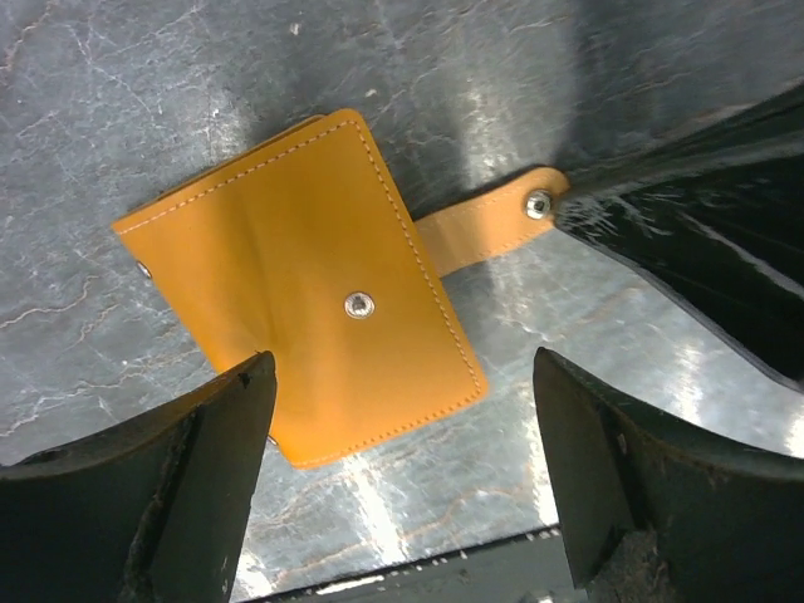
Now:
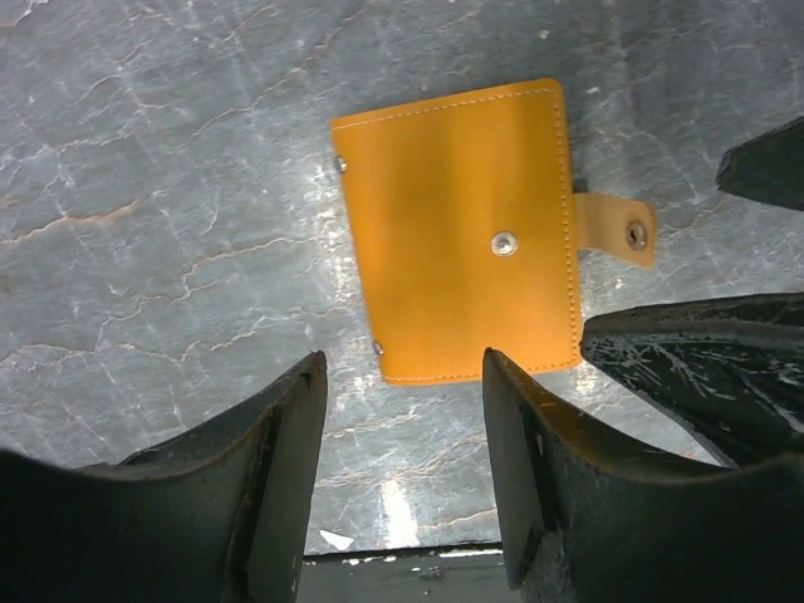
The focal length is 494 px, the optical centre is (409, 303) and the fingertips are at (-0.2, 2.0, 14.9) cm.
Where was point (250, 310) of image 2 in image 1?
[24, 393]
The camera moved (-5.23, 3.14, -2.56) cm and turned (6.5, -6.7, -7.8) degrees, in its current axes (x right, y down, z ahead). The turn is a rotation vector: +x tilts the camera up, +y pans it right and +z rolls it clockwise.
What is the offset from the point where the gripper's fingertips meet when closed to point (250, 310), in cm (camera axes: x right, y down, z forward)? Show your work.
Same point in image 1: (24, 393)
Lens distortion: small
Without the rotation = (24, 393) rotated by (-6.5, 6.7, 7.8) degrees = (91, 396)
Disparity in x = 91 - 250 = -159 px
Pixels from centre = 91 - 409 = -318 px
Depth = (focal length * move right - pixels from centre * move ahead) / disparity = (494 * (-5.23) - (-318) * (-2.56)) / (-159) = (-2583.62 - 814.08) / (-159) = -3397.7 / (-159) = 21.4 cm
Right of the camera = (x - centre x) * depth / focal length = (250 - 409) * 21.4 / 494 = -6.9 cm
Down from the camera = (y - centre y) * depth / focal length = (310 - 303) * 21.4 / 494 = 0.3 cm
From the fingertips = (right, down, depth) - fingertips = (-6.9, 0.3, 21.4) - (-0.2, 2.0, 14.9) = (-6.7, -1.7, 6.5) cm
Between the fingers? no
